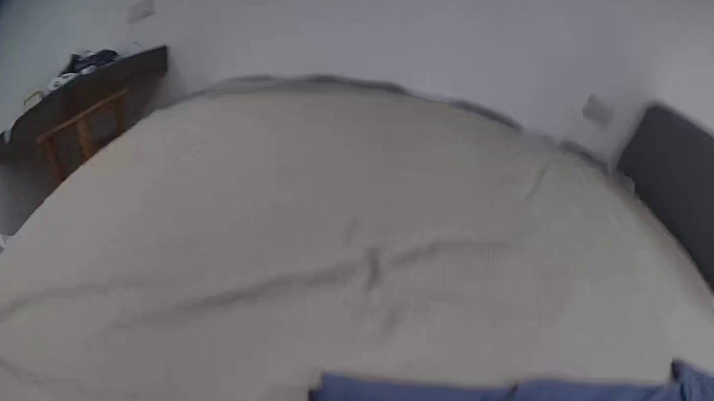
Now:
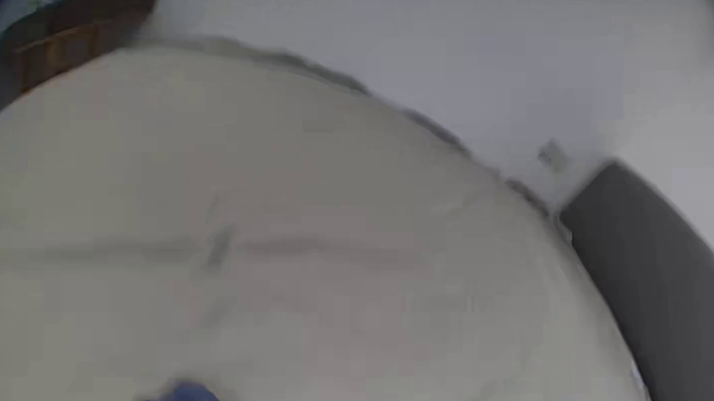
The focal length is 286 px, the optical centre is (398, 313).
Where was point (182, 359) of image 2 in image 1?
[380, 360]
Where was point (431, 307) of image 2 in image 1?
[544, 282]
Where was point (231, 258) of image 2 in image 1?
[385, 273]
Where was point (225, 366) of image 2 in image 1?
[415, 358]
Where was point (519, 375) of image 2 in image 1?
[622, 328]
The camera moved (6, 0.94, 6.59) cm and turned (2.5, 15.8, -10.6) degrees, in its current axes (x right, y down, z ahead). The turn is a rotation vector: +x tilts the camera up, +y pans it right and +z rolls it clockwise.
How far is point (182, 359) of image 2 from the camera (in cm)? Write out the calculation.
Match in image 1: (380, 360)
Lens distortion: too large to triangulate
Depth ≈ 15.7 cm
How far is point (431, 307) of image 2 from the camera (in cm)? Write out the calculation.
Match in image 1: (544, 282)
Lens distortion: too large to triangulate
Depth ≈ 34.0 cm
